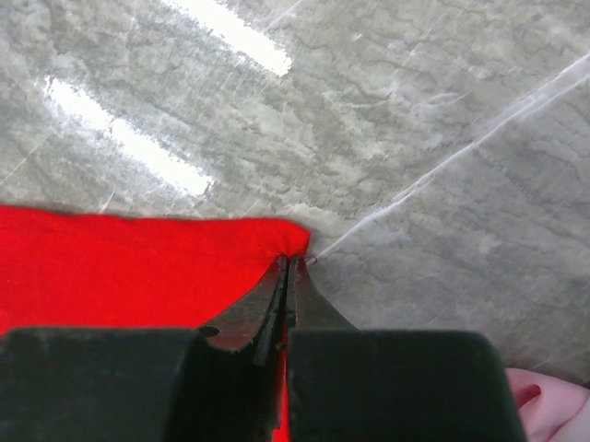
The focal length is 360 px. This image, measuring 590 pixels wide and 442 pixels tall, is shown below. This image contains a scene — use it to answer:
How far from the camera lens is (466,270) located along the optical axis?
5.63 inches

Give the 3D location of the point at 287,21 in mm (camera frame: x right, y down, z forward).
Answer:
(-5, -67, 123)

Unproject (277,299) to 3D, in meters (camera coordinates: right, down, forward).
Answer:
(-0.007, 0.022, 0.098)

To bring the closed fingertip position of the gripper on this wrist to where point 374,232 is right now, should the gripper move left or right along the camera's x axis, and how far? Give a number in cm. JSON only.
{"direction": "right", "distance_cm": 3.4}

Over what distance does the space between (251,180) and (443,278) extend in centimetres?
8.6

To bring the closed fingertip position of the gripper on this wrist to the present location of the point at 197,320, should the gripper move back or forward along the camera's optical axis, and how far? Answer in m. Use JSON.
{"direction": "forward", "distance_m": 0.021}

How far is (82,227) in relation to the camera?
0.16m

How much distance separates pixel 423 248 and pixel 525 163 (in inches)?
1.84

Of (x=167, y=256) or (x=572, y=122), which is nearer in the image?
(x=572, y=122)

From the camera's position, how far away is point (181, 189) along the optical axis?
14.8 cm

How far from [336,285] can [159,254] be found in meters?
0.08

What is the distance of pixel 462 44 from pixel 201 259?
0.421ft

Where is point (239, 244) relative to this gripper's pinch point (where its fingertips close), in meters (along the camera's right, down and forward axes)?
(-0.021, -0.008, 0.003)

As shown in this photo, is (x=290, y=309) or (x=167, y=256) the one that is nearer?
(x=290, y=309)

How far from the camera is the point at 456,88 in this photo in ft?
0.40

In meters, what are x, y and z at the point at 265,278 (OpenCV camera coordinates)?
(-0.012, 0.019, 0.116)

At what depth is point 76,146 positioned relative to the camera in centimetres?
14.8

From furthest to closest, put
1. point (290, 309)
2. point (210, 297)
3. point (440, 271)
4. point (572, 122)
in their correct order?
point (210, 297) → point (440, 271) → point (572, 122) → point (290, 309)

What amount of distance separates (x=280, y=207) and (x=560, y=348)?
130mm

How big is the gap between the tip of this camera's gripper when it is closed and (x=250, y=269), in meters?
0.02

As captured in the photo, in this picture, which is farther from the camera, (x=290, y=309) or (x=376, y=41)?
(x=376, y=41)

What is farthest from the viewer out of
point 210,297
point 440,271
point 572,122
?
point 210,297

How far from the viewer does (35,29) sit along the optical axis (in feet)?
0.44

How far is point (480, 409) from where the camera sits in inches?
1.16

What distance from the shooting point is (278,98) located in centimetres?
13.2

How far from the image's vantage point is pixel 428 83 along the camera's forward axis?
12.3 cm

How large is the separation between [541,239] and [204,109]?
0.14 m
